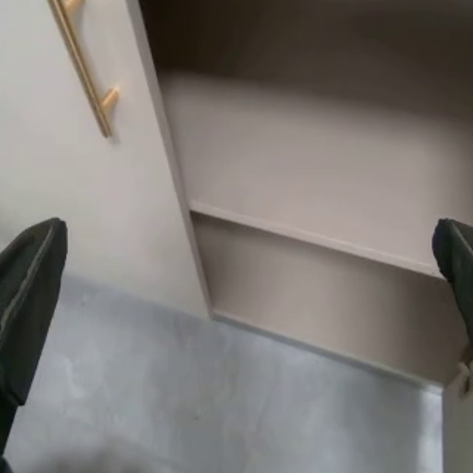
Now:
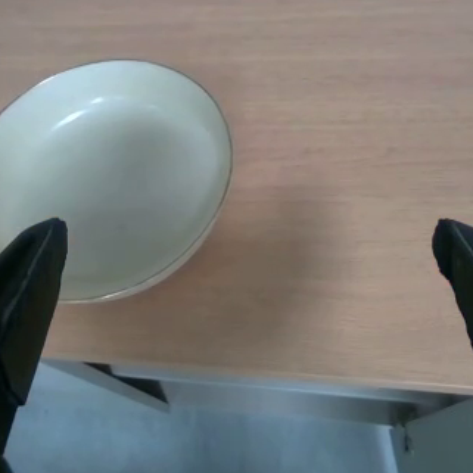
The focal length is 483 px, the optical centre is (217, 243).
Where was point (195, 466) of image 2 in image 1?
[219, 392]
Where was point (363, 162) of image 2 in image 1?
out of view
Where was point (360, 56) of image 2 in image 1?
out of view
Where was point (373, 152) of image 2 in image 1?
out of view
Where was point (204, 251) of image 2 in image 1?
out of view
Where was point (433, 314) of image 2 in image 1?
out of view
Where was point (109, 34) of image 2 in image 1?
out of view
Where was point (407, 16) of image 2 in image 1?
out of view
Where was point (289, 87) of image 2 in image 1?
out of view
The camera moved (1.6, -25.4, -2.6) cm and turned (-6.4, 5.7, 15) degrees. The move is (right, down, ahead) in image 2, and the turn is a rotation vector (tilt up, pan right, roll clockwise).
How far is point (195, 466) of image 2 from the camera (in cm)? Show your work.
In image 1: (219, 392)
Lens distortion: small
Corrected for the turn = (219, 392) rotated by (6.4, -5.7, -15) degrees = (203, 336)
Shift in y = 336 - 466 = -130 px
Pixels from centre = 336 - 243 = 93 px
Depth = (focal length × move down - pixels from centre × move ahead) / shift = (483 × (-25.4) - 93 × (-2.6)) / (-130) = (-12268.2 - (-241.8)) / (-130) = -12026.4 / (-130) = 92.5 cm
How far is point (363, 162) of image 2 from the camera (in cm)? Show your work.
In image 1: out of view, so can't triangulate
Estimated depth ≈ 25.8 cm
